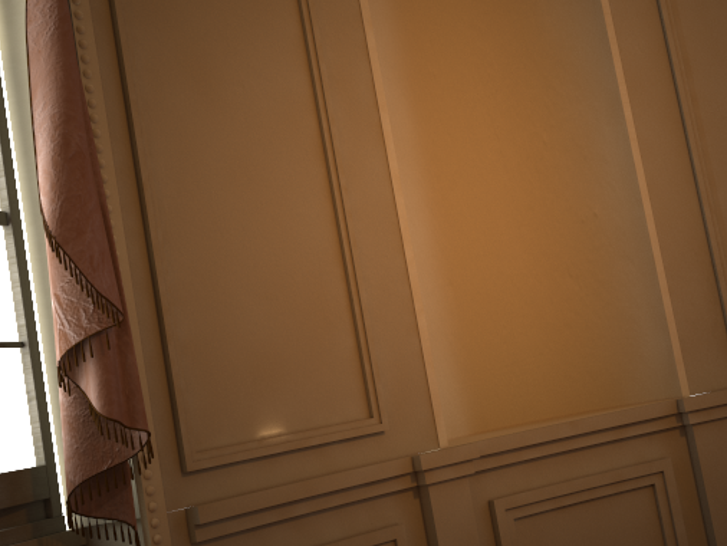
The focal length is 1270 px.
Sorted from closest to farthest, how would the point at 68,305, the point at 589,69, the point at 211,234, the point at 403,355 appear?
the point at 68,305, the point at 211,234, the point at 403,355, the point at 589,69

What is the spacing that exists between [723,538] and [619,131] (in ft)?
4.58

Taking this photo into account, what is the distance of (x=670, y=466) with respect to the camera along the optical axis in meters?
4.12

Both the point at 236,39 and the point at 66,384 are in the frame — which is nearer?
the point at 66,384

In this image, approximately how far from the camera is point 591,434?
4.04 metres

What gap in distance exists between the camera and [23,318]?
3.25 meters

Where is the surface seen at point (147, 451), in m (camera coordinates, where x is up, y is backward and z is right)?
(-0.42, -3.09, -0.51)

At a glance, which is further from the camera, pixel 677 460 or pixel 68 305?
pixel 677 460

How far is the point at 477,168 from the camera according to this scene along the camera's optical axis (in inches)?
180

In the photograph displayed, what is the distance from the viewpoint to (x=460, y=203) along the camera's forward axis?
4535 mm

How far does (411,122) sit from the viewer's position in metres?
4.49

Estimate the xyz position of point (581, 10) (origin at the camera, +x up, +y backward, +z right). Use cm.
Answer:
(93, -444, 77)

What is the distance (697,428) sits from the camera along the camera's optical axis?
4147mm

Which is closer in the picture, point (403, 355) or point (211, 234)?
point (211, 234)

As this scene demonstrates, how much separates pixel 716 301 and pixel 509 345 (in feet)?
2.42

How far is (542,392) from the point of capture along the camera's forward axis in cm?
450

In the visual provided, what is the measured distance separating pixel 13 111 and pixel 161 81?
387 mm

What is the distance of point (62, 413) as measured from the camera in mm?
3090

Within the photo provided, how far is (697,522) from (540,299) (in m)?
0.94

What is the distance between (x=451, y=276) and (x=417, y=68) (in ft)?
2.50

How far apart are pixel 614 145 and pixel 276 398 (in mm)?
1611

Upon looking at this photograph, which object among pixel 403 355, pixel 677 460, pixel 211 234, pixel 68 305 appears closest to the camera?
pixel 68 305

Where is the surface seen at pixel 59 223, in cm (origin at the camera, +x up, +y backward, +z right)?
(12, -302, -70)
